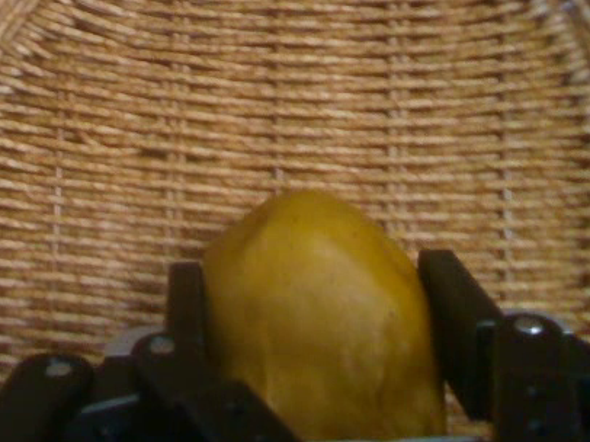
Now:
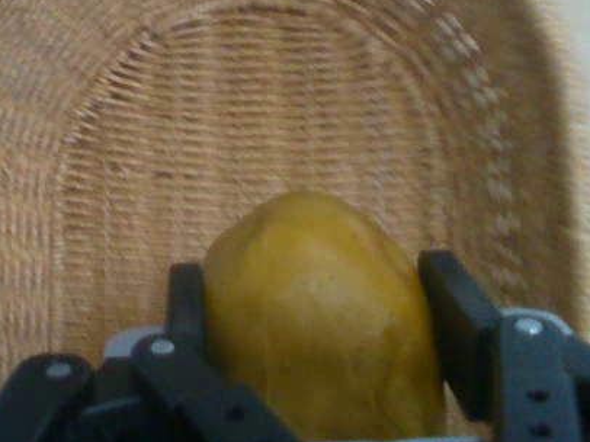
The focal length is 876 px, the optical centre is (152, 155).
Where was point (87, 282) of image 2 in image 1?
[19, 317]
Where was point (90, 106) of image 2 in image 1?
[39, 39]
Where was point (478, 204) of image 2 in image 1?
out of view
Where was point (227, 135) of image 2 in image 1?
[260, 97]
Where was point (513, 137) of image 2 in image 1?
out of view
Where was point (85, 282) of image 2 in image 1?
[14, 317]
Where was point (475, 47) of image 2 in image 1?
out of view
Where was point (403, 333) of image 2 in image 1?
moved
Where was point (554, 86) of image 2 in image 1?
out of view
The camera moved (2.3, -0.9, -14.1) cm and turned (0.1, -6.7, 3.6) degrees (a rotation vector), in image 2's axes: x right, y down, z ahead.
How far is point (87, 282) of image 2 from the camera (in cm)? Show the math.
Same point in image 1: (19, 317)
Lens distortion: small
Corrected for the turn = (19, 317) rotated by (-0.1, 6.7, -3.6) degrees = (133, 322)
Parallax in x = 133 - 87 = 46 px
Pixels from centre = 133 - 152 = -19 px
Depth = (focal length * move right - pixels from centre * move ahead) / parallax = (876 * 2.3 - (-19) * (-14.1)) / 46 = (2014.8 - 267.9) / 46 = 1746.9 / 46 = 38.0 cm
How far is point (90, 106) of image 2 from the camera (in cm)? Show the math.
Same point in image 1: (39, 39)
Lens distortion: small
Corrected for the turn = (39, 39) rotated by (-0.1, 6.7, -3.6) degrees = (135, 46)
Parallax in y = 46 - 106 = -60 px
Pixels from centre = 46 - 155 = -109 px
Depth = (focal length * move down - pixels from centre * move ahead) / parallax = (876 * (-0.9) - (-109) * (-14.1)) / (-60) = (-788.4 - 1536.9) / (-60) = -2325.3 / (-60) = 38.8 cm
